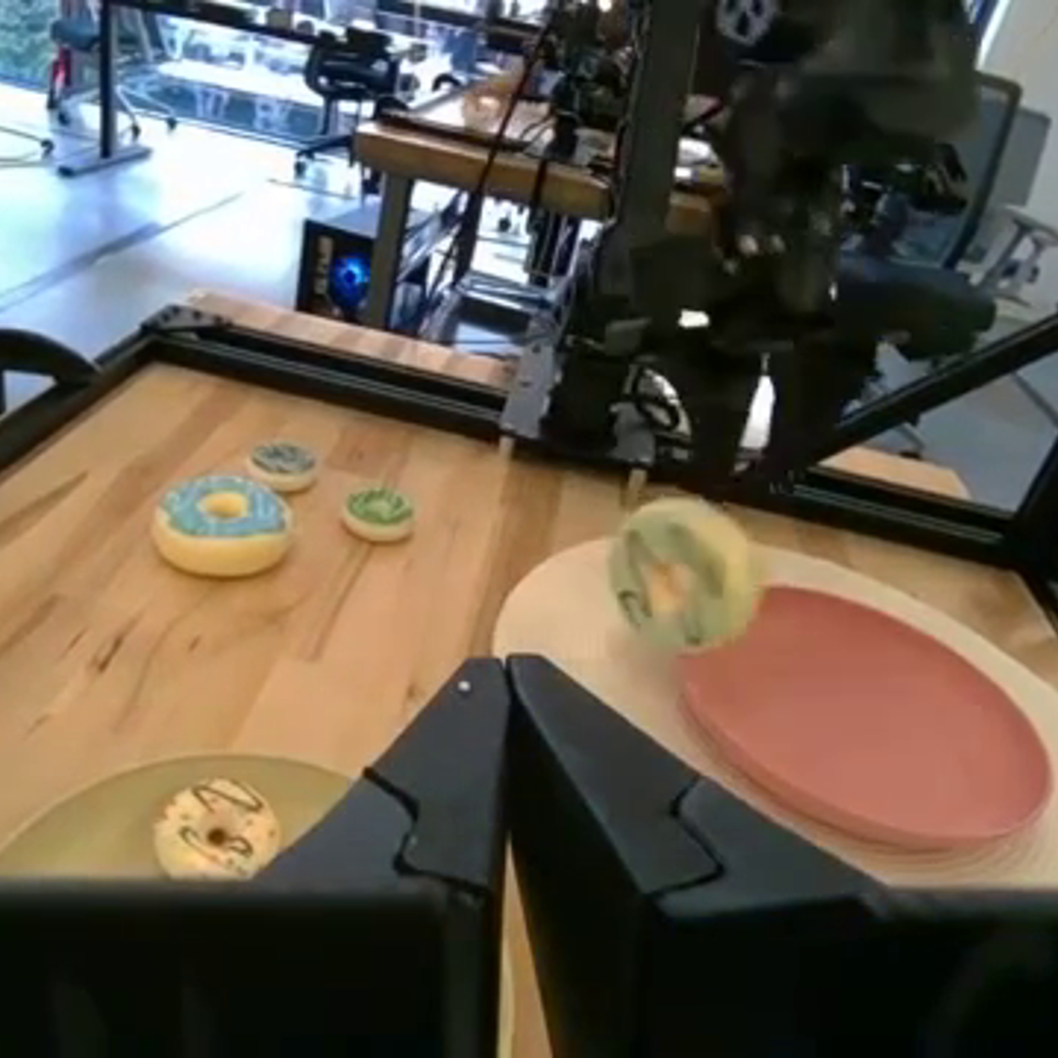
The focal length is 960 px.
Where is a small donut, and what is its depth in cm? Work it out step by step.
Position in the image: (218, 827)
Edges: (157, 828), (277, 828)
Apparent size = 277 - 157 = 120 px
True size ~ 4.7 cm
Distance from the camera = focal length * true size / apparent size = 960 * 4.7 / 120 = 37.6 cm
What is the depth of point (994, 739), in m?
0.515
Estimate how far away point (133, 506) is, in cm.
61.1
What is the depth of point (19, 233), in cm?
360.2
